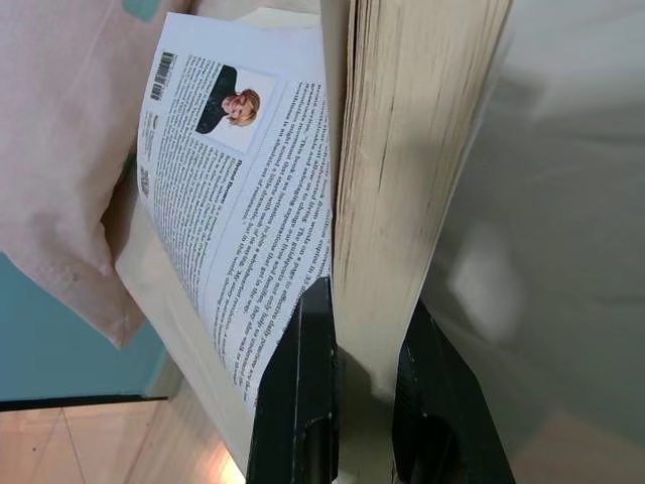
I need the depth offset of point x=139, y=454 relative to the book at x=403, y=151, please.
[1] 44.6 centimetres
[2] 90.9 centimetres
[2]
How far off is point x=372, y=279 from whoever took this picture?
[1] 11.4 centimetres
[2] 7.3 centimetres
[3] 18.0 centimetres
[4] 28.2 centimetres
[2]
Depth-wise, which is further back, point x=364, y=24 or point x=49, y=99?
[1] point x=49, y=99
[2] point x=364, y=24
[1]
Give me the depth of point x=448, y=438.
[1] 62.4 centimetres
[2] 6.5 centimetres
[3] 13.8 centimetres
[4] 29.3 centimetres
[2]
